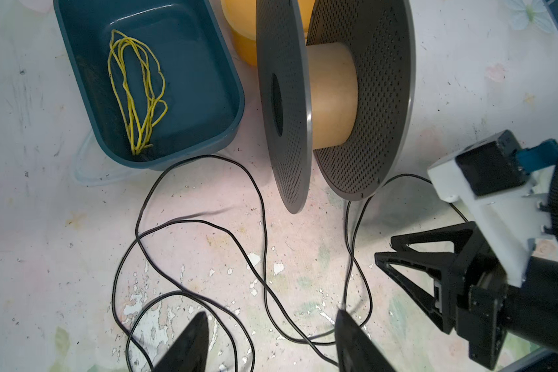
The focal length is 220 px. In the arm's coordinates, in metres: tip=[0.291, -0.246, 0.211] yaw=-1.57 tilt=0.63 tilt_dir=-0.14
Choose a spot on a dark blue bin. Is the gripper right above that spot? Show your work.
Dark blue bin: at (158, 8)
Spot straight below the gripper: (251, 260)
Offset right in the picture: about -0.137 m
Offset up in the picture: about 0.332 m
Picture right, in the arm's axes = (cos(yaw), sin(yaw)) = (cos(-1.57), sin(-1.57)) = (0.001, -1.000)
Picture up, in the arm's axes = (-sin(yaw), cos(yaw)) = (1.000, 0.001)
Move = offset right * picture right + offset up * picture up = -0.137 * (0.001, -1.000) + 0.332 * (1.000, 0.001) = (0.332, 0.137) m
Goal = tip + move = (0.291, -0.246) + (0.332, 0.137) = (0.623, -0.109) m
Distance to move = sqrt(0.332^2 + 0.137^2) = 0.359 m
Lined up (within 0.02 m)? 0.359 >= 0.02, so no
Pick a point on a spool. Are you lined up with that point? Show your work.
Spool: at (336, 85)
Spot straight below the gripper: (251, 260)
Offset right in the picture: about 0.061 m
Offset up in the picture: about 0.143 m
Picture right, in the arm's axes = (cos(yaw), sin(yaw)) = (cos(-1.57), sin(-1.57)) = (0.001, -1.000)
Picture up, in the arm's axes = (-sin(yaw), cos(yaw)) = (1.000, 0.001)
Move = offset right * picture right + offset up * picture up = 0.061 * (0.001, -1.000) + 0.143 * (1.000, 0.001) = (0.143, -0.061) m
Goal = tip + move = (0.291, -0.246) + (0.143, -0.061) = (0.434, -0.307) m
Distance to move = sqrt(0.143^2 + (-0.061)^2) = 0.155 m
Lined up (within 0.02 m)? 0.155 >= 0.02, so no
